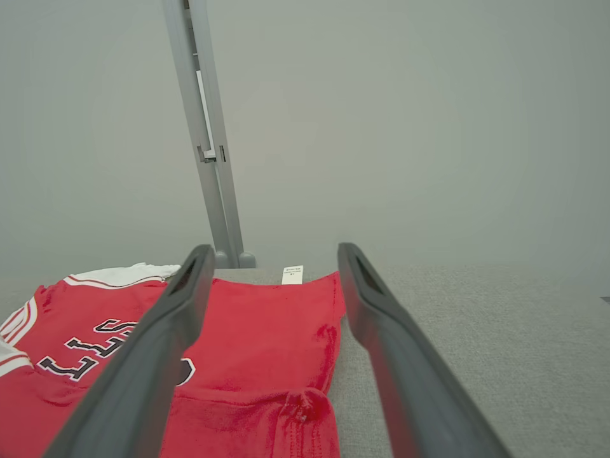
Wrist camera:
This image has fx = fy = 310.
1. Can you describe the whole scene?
A red piece of clothing with white parts and dark, white-outlined lettering is laid out on a speckled grey surface. Two dark gripper fingers reach in from the bottom of the view. Behind them is a plain, pale grey-green background with a tall metal post standing against it.
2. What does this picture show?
A red garment with white trim and dark lettering lies spread on a grey surface, seen between two dark gripper fingers.
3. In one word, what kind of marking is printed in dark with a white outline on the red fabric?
Lettering
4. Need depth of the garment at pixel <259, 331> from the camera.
32.0 centimeters
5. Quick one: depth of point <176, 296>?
8.2 centimeters
